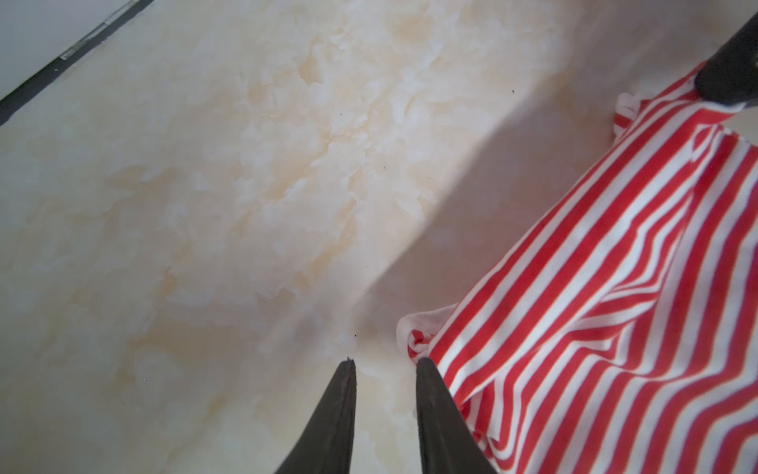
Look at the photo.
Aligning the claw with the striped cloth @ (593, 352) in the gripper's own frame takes 11.1 cm right and 2.7 cm down.
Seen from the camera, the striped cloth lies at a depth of 13.8 cm.
